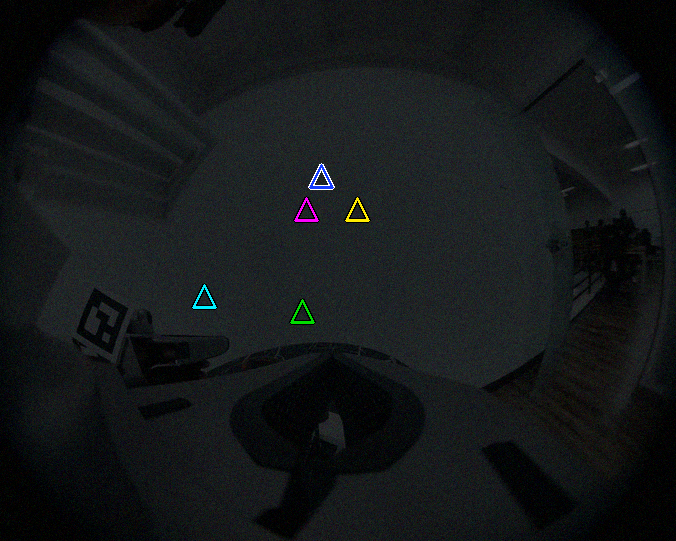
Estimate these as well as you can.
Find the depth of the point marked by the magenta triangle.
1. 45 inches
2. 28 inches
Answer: 2
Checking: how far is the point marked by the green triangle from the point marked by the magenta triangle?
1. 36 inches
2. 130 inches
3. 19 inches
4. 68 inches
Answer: 3
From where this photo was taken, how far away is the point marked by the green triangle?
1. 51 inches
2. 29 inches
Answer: 2
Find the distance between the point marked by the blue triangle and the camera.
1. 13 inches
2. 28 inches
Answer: 2
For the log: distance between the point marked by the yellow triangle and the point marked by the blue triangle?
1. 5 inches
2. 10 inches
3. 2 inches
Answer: 2
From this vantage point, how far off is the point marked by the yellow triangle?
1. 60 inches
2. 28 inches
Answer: 2
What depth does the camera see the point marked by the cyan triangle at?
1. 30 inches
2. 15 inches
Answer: 1
